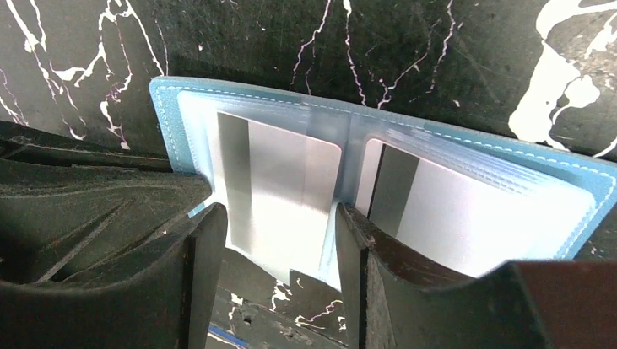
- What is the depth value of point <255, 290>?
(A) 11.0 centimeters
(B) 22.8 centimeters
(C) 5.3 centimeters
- B
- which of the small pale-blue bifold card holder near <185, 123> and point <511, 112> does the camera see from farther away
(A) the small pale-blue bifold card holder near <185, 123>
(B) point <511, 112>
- A
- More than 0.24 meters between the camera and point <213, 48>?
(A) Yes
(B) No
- B
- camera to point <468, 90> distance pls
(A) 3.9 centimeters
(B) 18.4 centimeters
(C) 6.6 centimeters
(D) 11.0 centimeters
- D
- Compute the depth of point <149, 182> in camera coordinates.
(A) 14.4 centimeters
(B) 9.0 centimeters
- A
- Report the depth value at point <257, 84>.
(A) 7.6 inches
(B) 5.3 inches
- B
